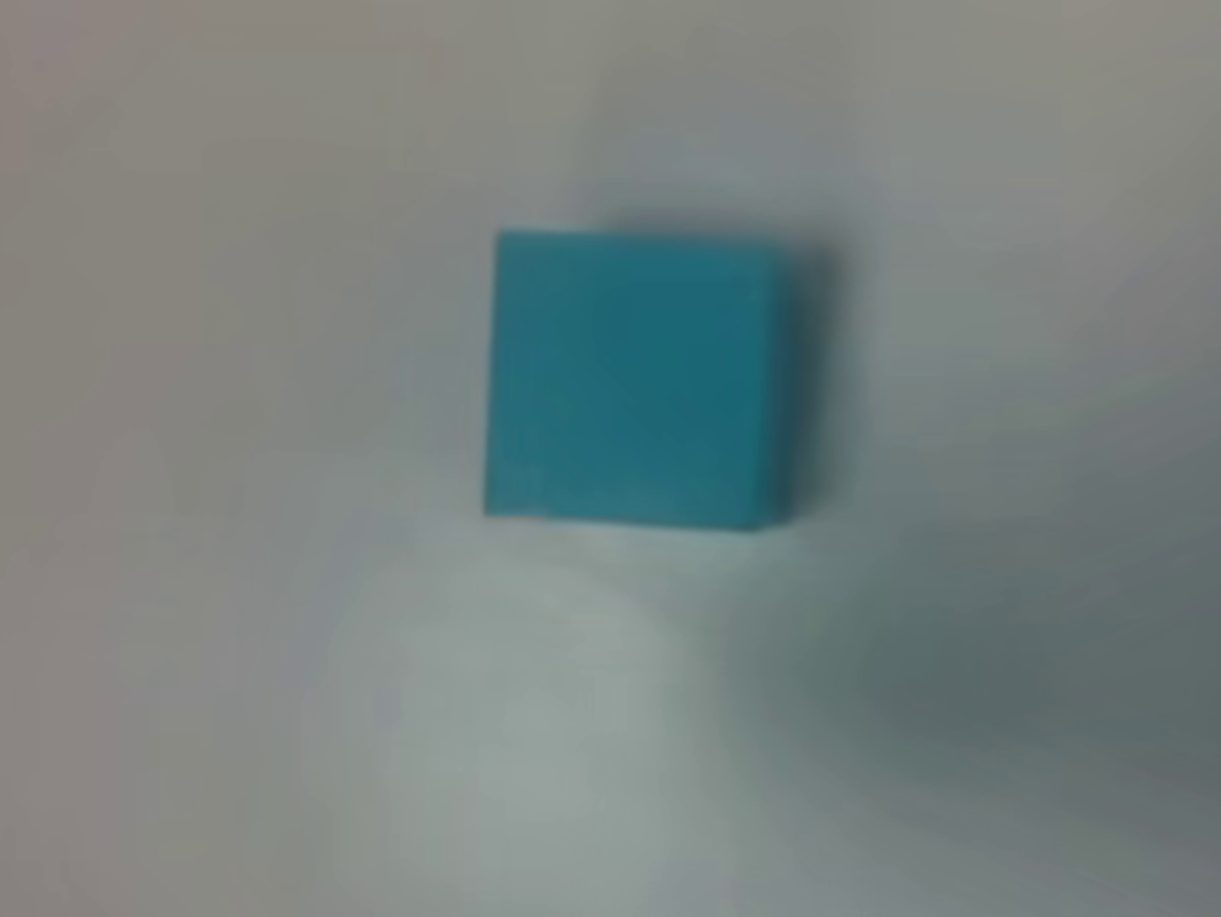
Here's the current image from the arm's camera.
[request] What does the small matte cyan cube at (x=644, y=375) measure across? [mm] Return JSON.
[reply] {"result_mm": 42}
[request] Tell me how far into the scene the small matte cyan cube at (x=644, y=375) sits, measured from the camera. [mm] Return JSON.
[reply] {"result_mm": 228}
